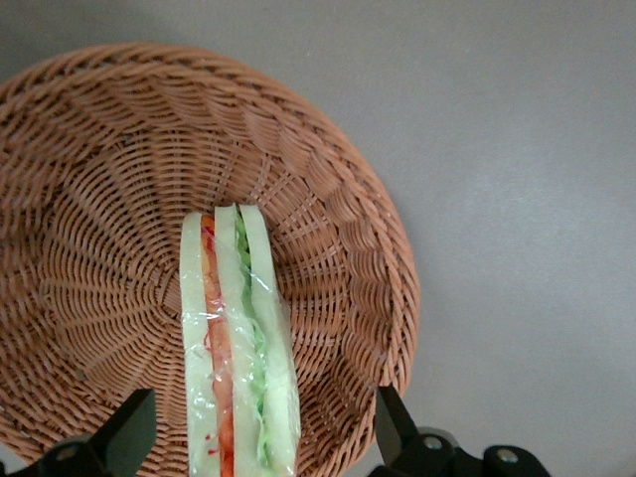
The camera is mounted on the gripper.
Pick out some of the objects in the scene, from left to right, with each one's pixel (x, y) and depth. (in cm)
- brown wicker basket: [105, 152], 24.3 cm
- wrapped sandwich: [242, 403], 17.0 cm

